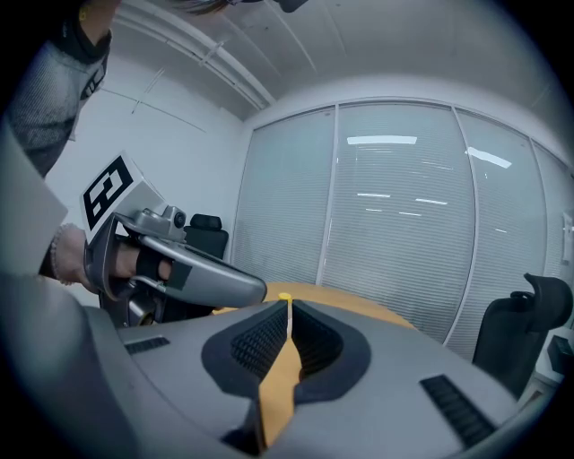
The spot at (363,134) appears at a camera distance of 35.2 inches.
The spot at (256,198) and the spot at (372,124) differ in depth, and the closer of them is the spot at (372,124).
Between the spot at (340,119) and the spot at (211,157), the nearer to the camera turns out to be the spot at (340,119).
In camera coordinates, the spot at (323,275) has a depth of 39.9 inches.
